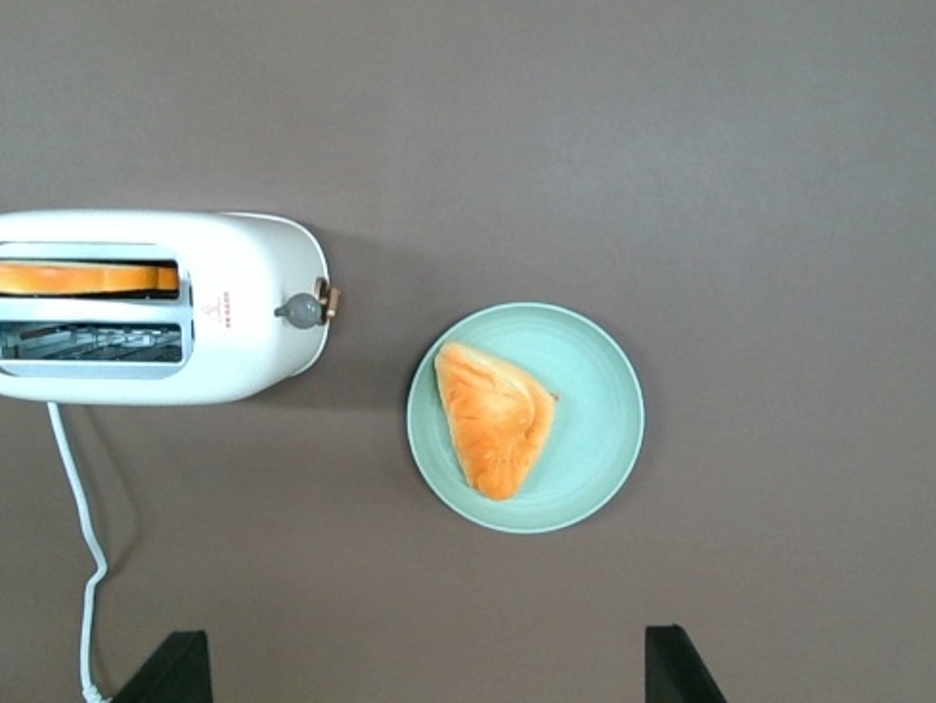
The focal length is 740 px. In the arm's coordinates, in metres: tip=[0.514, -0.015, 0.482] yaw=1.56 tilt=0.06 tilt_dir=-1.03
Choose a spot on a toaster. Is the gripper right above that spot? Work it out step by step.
Toaster: at (242, 357)
Spot straight below the gripper: (503, 338)
Error right in the image ≈ -0.170 m
Error up in the image ≈ 0.009 m (measured parallel to the ground, though from here the point appears below the landing spot)
Image right, in the arm's axes = (cos(yaw), sin(yaw)) = (cos(1.56), sin(1.56)) = (0.011, 1.000)
Image up, in the arm's axes = (-sin(yaw), cos(yaw)) = (-1.000, 0.011)
Move = error right × image right + error up × image up = -0.170 × (0.011, 1.000) + 0.009 × (-1.000, 0.011) = (-0.011, -0.170) m
New position = tip + move = (0.514, -0.015) + (-0.011, -0.170) = (0.503, -0.185) m
Length of the move = √((-0.011)² + (-0.170)²) = 0.170 m
Lined up (within 0.02 m)? 0.170 ≥ 0.02, so no
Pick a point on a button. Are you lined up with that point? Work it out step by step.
Button: at (303, 309)
Spot straight below the gripper: (503, 338)
Error right in the image ≈ -0.132 m
Error up in the image ≈ 0.039 m
Image right, in the arm's axes = (cos(yaw), sin(yaw)) = (cos(1.56), sin(1.56)) = (0.011, 1.000)
Image up, in the arm's axes = (-sin(yaw), cos(yaw)) = (-1.000, 0.011)
Move = error right × image right + error up × image up = -0.132 × (0.011, 1.000) + 0.039 × (-1.000, 0.011) = (-0.040, -0.132) m
New position = tip + move = (0.514, -0.015) + (-0.040, -0.132) = (0.474, -0.147) m
Length of the move = √((-0.040)² + (-0.132)²) = 0.138 m
Lined up (within 0.02 m)? 0.138 ≥ 0.02, so no
